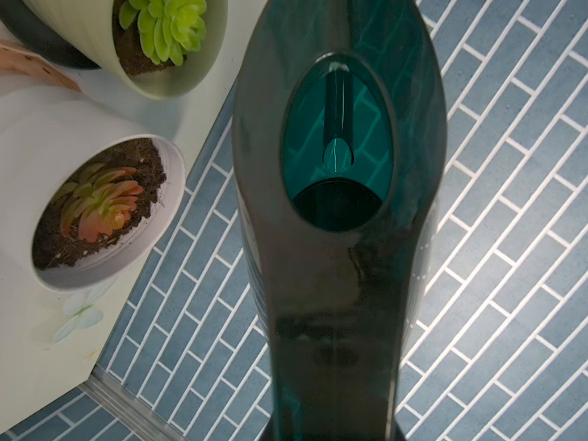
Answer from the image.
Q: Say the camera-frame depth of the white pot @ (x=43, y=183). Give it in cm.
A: I'd estimate 18.9cm.
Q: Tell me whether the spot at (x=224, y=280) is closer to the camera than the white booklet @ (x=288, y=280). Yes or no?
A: I can't answer that: there isn't a white booklet in the photo.
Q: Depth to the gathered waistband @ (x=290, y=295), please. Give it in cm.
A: I can't find the gathered waistband in this picture.
